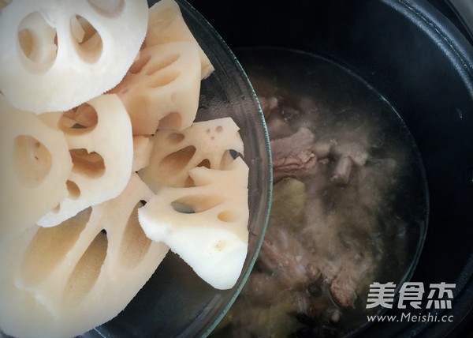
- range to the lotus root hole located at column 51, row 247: 0.346 meters
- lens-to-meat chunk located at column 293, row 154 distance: 0.490 meters
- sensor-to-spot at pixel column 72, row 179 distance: 0.333 meters
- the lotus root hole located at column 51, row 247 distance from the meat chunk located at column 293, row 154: 0.187 meters
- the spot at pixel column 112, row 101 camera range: 0.333 meters
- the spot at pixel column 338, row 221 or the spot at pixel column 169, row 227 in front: The spot at pixel column 169, row 227
